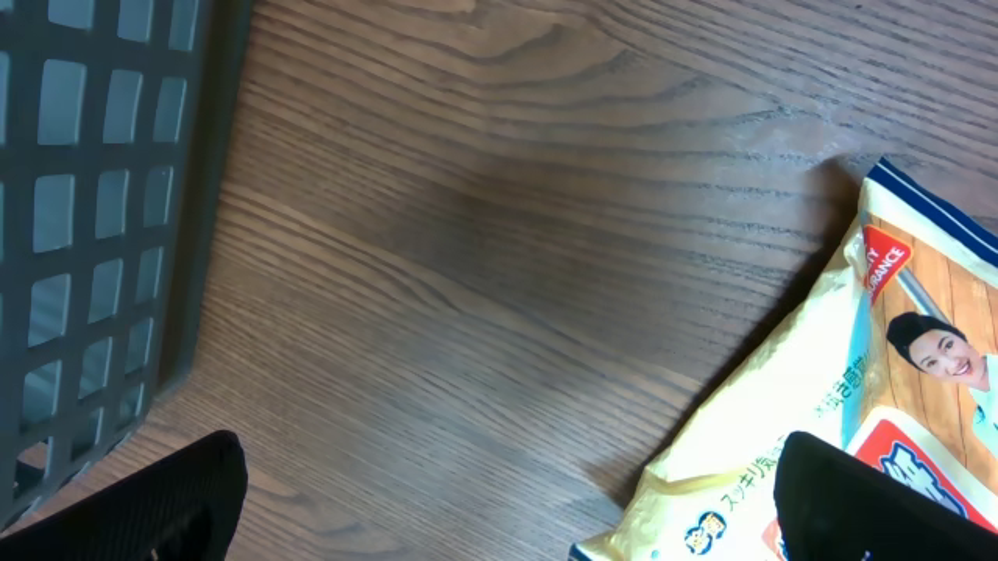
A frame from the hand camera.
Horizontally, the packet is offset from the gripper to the right.
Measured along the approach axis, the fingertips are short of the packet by 8.4 centimetres.
